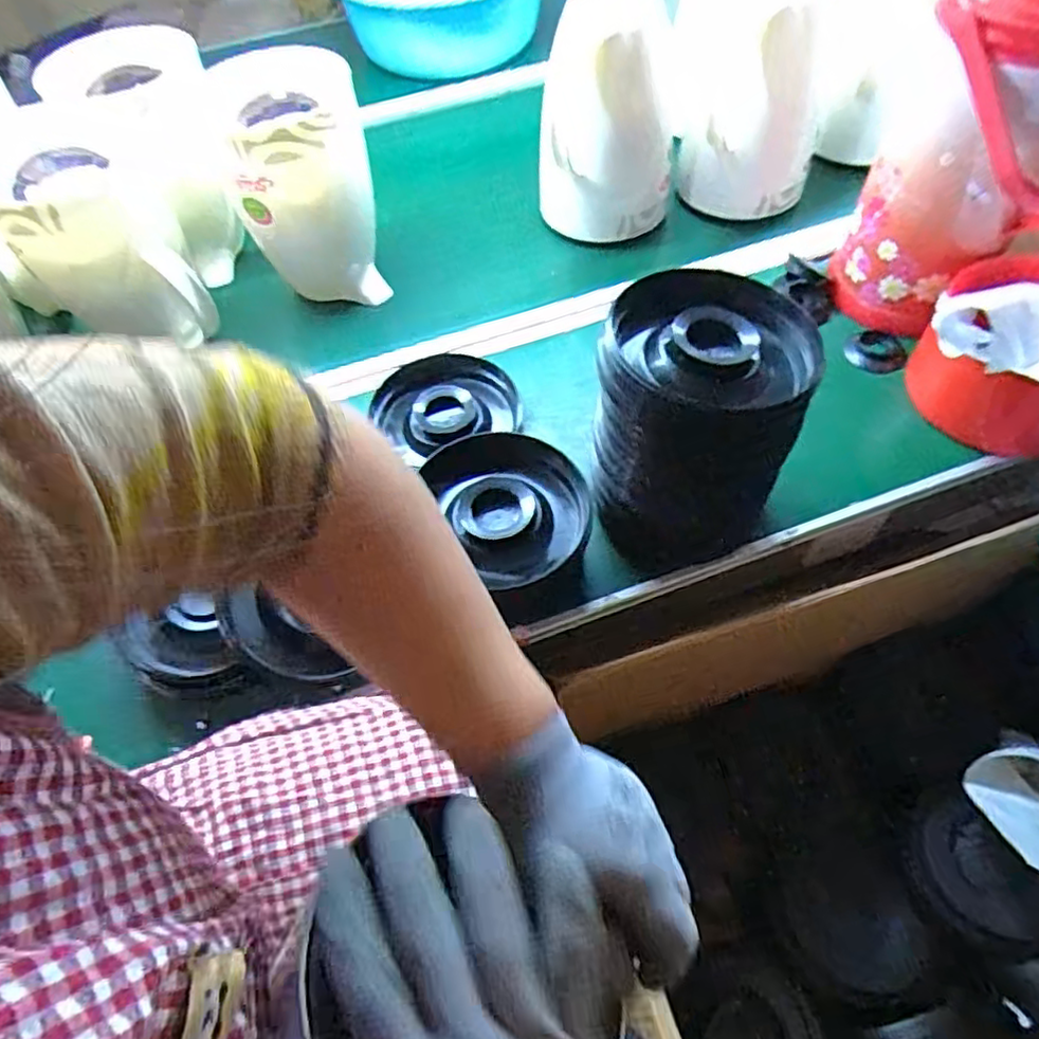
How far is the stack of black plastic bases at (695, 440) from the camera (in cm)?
57.1
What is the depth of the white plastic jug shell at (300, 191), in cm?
77.1
